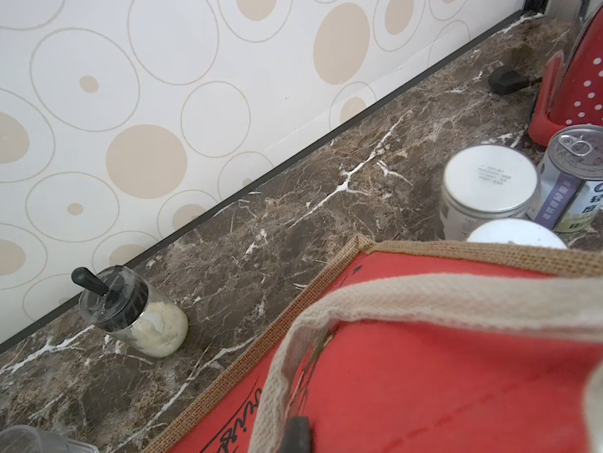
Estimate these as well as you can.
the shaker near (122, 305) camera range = 13.0 inches.
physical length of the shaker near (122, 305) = 5.7 inches.
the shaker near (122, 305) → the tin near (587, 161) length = 19.2 inches.
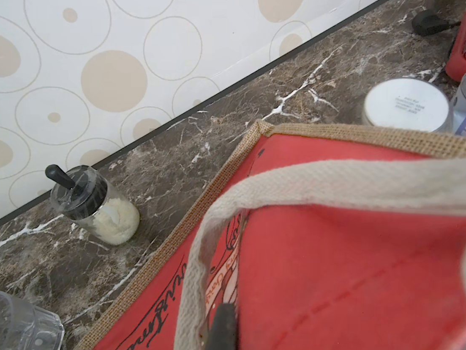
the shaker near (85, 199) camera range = 13.4 inches.
